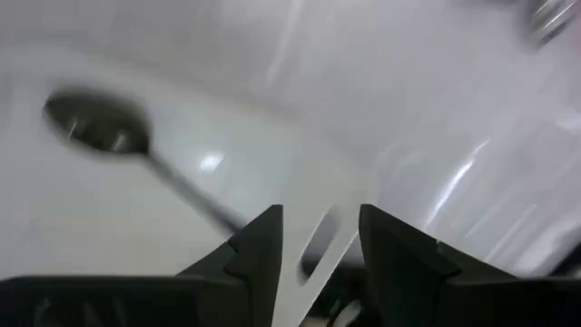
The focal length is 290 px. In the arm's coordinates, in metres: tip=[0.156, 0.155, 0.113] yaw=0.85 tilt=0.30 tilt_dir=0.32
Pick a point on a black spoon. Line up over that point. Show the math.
Black spoon: pixel (95, 128)
Going straight down, the gripper lands at: (265, 112)
Error right in the image ≈ -0.109 m
Error up in the image ≈ 0.000 m
Image right, in the arm's axes = (cos(yaw), sin(yaw)) = (cos(0.85), sin(0.85)) = (0.660, 0.751)
Image up, in the arm's axes = (-sin(yaw), cos(yaw)) = (-0.751, 0.660)
Move = error right * image right + error up * image up = -0.109 * (0.660, 0.751) + 0.000 * (-0.751, 0.660) = (-0.072, -0.082) m
Goal = tip + move = (0.156, 0.155) + (-0.072, -0.082) = (0.084, 0.073) m
Distance to move = sqrt((-0.072)^2 + (-0.082)^2) = 0.109 m
Lined up before the move (within 0.02 m)? 0.109 >= 0.02, so no
